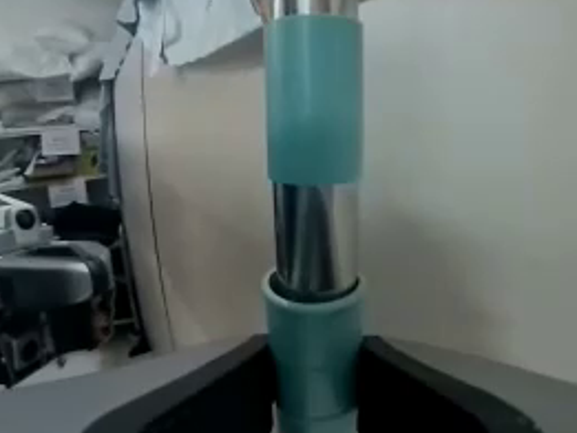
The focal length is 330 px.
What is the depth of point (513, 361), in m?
0.143
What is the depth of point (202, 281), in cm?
62.4
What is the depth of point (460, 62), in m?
0.152
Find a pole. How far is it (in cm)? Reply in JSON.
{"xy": [312, 107], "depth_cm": 9.1}
